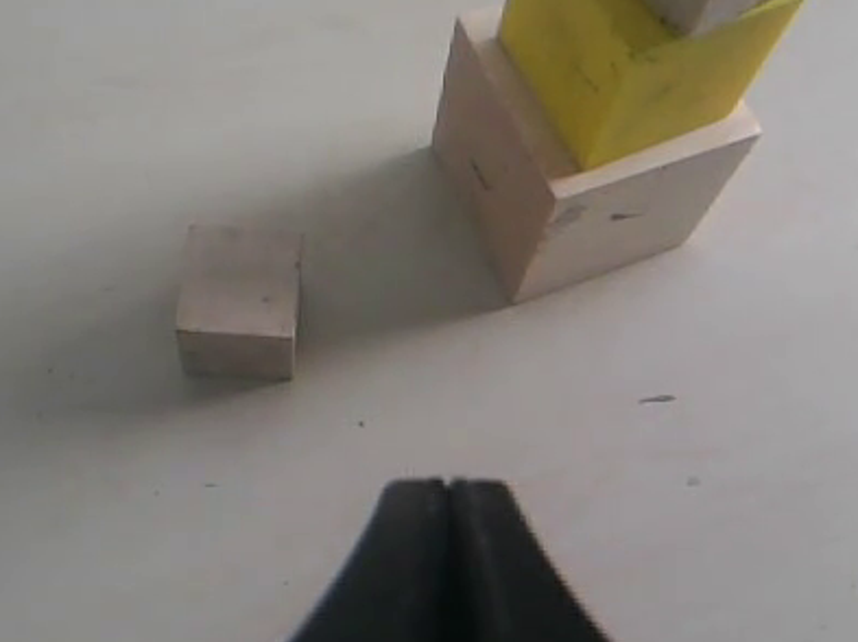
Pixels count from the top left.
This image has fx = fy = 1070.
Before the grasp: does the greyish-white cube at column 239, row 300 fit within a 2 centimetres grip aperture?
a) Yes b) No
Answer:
b
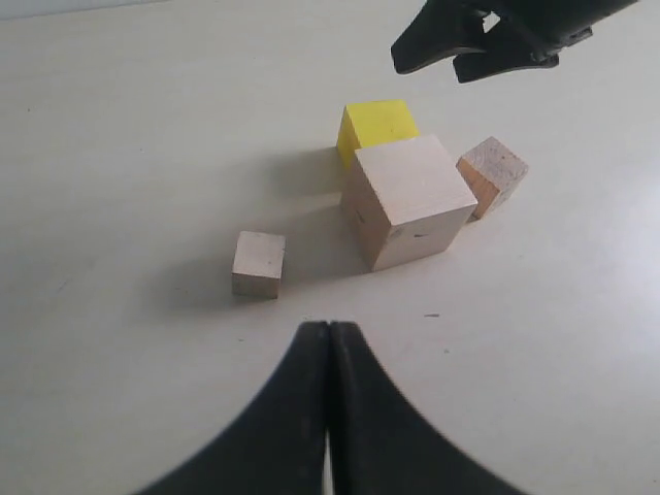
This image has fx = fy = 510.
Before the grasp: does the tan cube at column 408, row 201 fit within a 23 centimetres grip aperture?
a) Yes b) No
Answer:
a
